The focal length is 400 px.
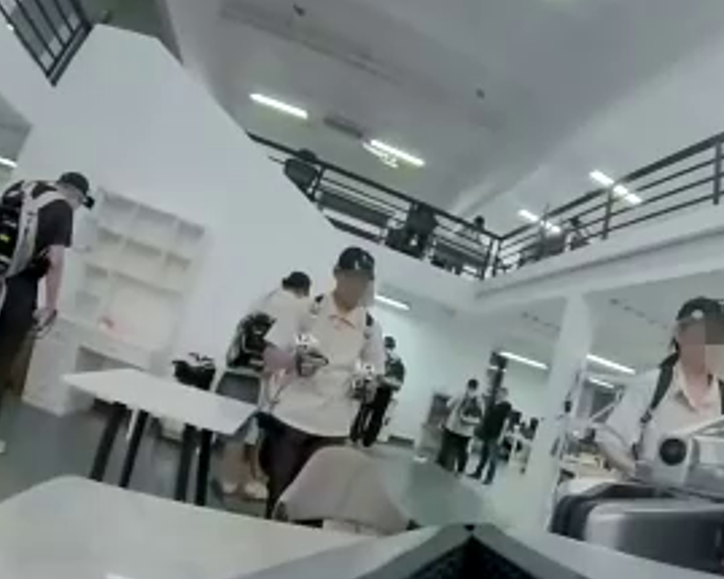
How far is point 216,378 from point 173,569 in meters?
3.475

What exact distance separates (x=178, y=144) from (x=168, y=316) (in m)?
1.630

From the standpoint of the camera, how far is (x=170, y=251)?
149.12 inches

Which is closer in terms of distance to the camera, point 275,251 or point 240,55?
point 275,251

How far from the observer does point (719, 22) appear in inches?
112.94

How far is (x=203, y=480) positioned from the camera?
6.852ft

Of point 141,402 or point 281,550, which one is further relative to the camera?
point 141,402

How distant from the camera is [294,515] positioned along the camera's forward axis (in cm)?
135.0

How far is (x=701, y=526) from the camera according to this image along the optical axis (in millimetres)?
130

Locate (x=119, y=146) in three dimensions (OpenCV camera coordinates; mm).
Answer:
(-2322, -1345, 3700)

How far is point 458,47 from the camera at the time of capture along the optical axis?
5.302 meters

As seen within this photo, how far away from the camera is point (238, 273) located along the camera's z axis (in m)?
4.014

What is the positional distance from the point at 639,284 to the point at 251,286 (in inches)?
142.75

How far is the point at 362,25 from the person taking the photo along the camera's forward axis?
5.718 meters

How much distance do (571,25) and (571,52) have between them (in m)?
0.409

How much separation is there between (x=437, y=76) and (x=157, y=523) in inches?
263.02

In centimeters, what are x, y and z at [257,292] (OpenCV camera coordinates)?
(-103.8, 2.1, 409.9)

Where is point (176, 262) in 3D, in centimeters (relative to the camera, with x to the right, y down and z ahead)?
(-173.6, -26.2, 381.6)

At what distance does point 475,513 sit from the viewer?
12.943ft

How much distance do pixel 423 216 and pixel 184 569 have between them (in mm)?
6177

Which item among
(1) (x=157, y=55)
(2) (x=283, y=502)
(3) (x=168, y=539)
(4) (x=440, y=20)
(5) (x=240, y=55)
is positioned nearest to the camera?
(3) (x=168, y=539)

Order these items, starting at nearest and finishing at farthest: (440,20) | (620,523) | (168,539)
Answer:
(620,523) < (168,539) < (440,20)
